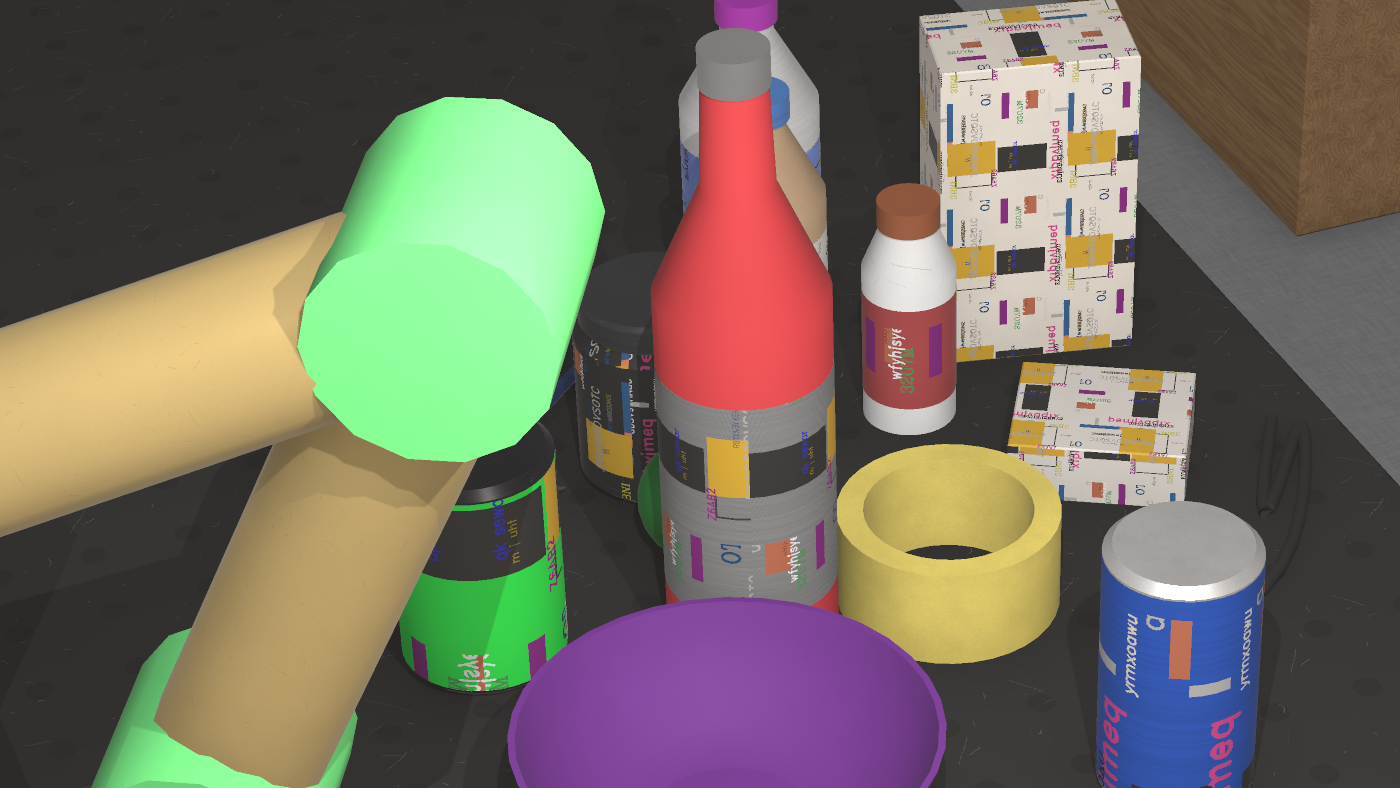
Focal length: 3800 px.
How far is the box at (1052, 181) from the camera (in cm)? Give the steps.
Actual size ~ 10.5 cm
Endpoints: (920, 181), (1136, 181)
Size in pixels = 1136 - 920 = 216 px
Distance from the camera = focal length * actual size / size in pixels = 3800 * 10.5 / 216 = 184.7 cm
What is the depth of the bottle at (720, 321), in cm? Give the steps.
Actual size ~ 7.5 cm
Endpoints: (652, 323), (832, 319)
Size in pixels = sqrt((832 - 652)**2 + (323 - 319)**2) = 180 px
Distance from the camera = focal length * actual size / size in pixels = 3800 * 7.5 / 180 = 158.3 cm
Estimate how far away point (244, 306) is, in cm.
119.4
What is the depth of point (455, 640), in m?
1.645
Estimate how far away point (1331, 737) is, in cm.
162.0
